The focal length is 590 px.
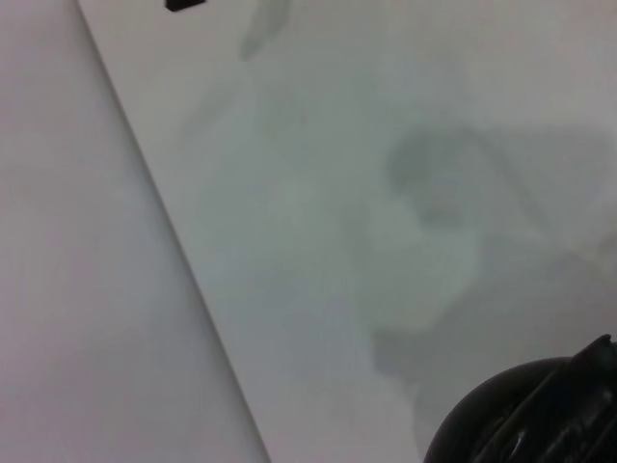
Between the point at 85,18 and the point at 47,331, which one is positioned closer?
the point at 47,331

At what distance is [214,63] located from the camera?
409mm

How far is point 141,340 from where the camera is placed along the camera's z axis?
39.1cm

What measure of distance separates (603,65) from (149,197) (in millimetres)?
315

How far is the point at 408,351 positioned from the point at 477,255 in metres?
0.08

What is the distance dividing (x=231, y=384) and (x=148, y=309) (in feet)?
0.28

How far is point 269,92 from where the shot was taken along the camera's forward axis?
1.270ft

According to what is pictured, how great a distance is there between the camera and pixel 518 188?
0.31m

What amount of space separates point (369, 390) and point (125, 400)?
0.501 feet

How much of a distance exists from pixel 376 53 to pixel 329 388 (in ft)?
0.72

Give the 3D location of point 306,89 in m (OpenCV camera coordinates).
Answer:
(0.003, -0.092, 0.371)

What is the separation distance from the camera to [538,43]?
11.56 inches

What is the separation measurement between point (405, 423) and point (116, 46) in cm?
34.9

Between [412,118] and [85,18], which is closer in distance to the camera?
[412,118]

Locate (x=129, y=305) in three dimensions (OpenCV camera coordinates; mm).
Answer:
(-116, 48, 396)

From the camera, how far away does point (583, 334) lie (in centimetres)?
30.3

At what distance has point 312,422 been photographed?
16.21 inches

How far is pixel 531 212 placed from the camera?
0.31 meters

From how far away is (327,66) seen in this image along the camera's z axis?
36.1 cm

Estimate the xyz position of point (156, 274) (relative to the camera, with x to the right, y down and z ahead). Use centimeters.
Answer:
(-10.5, 2.9, 42.4)
